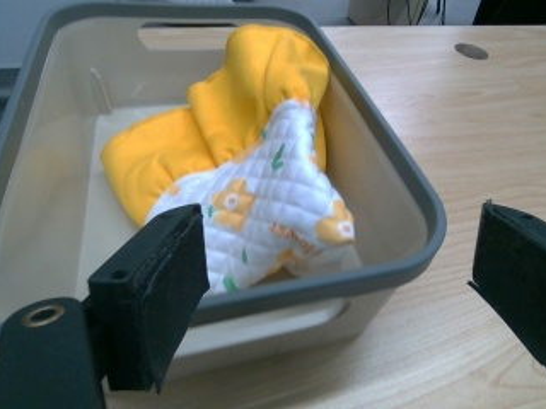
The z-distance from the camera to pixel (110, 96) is 13 inches.
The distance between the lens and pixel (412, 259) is 6 inches.
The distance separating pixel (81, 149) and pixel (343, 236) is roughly 8 inches.
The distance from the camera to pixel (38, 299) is 7 inches.
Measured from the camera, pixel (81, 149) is 11 inches away.
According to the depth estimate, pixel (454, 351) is 8 inches from the camera.
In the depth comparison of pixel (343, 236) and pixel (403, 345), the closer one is pixel (343, 236).
